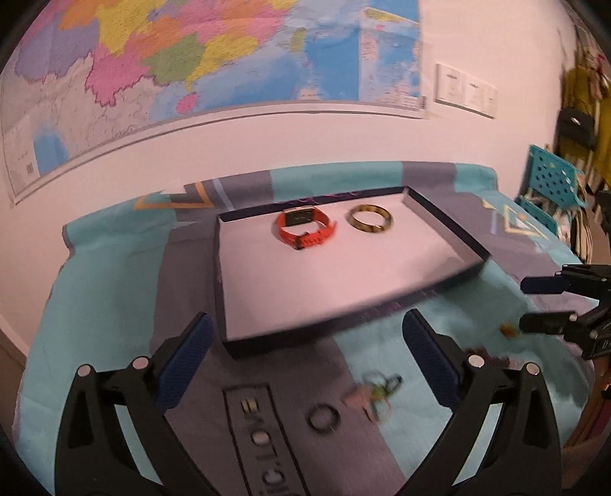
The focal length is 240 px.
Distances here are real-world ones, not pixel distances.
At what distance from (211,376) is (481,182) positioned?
70.5 cm

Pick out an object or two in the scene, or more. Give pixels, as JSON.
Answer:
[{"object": "dark ring", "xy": [324, 417]}, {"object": "tortoiseshell bangle", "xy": [370, 223]}, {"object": "tray", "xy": [228, 305]}, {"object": "orange watch", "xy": [305, 228]}]

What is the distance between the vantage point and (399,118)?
37.5 centimetres

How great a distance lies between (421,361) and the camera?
8.4 centimetres

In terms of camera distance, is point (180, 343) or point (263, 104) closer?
point (180, 343)

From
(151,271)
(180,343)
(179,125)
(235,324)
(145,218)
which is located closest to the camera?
(180,343)

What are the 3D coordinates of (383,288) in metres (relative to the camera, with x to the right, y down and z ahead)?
(0.077, 0.043, 0.228)

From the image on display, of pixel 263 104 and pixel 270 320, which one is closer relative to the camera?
pixel 270 320

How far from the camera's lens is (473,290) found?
219 mm

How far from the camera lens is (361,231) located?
0.304 metres

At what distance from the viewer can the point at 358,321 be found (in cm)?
18.6

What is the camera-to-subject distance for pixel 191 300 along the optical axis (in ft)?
0.701

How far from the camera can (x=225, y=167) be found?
1.141ft

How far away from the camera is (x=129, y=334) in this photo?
174 mm

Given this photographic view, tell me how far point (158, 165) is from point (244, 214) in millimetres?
181

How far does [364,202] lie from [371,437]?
0.995 feet

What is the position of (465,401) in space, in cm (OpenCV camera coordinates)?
(4.5, 4.4, 4.4)

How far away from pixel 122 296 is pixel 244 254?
0.164 metres
